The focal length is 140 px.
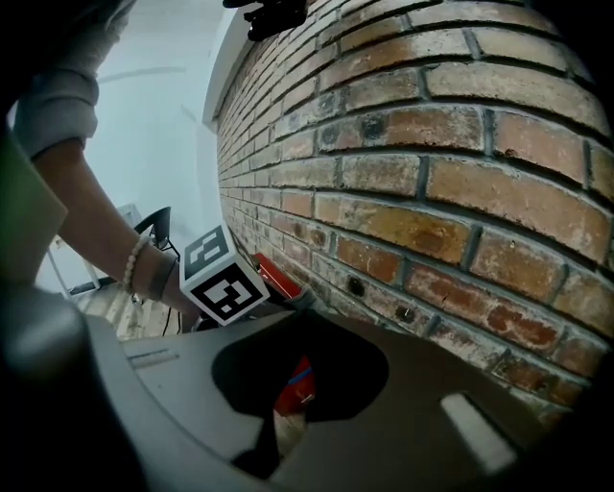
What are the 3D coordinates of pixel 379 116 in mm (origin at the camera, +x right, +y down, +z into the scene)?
(91, -159, 137)

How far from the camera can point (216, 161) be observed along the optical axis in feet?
3.754

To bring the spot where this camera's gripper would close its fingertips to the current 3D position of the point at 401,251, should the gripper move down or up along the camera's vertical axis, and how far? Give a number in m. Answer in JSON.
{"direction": "up", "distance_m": 0.042}

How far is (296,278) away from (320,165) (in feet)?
0.927

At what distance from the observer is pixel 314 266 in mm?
315

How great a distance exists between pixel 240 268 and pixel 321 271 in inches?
7.92

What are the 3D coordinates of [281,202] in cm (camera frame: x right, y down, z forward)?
(-6.7, -10.5, 36.6)

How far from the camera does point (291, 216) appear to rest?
34.2 centimetres

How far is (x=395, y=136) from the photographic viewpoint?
0.133 meters

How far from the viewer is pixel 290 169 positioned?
0.993 feet

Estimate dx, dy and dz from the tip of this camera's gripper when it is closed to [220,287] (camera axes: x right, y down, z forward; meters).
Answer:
(-0.073, -0.012, 0.011)

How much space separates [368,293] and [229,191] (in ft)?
3.144

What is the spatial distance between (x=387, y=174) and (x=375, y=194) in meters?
0.030

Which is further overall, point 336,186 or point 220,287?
point 336,186

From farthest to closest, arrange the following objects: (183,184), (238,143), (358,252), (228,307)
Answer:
1. (183,184)
2. (238,143)
3. (358,252)
4. (228,307)

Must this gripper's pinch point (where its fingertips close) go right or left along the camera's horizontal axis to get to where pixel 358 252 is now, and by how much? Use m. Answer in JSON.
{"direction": "right", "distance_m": 0.086}

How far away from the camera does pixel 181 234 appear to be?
116.6 centimetres

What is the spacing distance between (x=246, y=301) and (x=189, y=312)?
0.087 meters

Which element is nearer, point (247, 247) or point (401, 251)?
point (401, 251)

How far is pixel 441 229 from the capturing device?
0.122 meters

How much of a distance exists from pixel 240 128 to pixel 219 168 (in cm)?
75.9

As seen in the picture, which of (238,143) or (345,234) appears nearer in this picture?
(345,234)

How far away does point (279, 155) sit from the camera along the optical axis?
0.324 m

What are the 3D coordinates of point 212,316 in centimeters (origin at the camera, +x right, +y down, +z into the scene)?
(-9.6, 7.5, 12.2)

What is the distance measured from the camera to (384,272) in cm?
18.9

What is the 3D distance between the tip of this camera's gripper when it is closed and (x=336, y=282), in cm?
17.5

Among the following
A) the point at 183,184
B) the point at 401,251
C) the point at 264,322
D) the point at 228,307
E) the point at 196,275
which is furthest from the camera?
the point at 183,184
